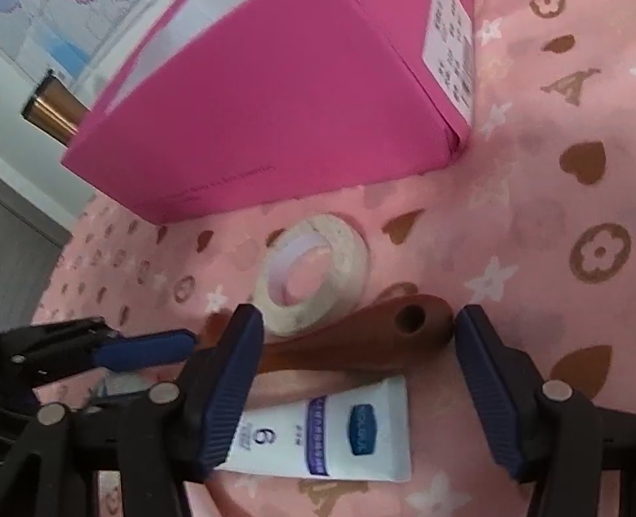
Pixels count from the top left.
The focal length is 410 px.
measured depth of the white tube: 4.9 inches
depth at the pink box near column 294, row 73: 5.3 inches
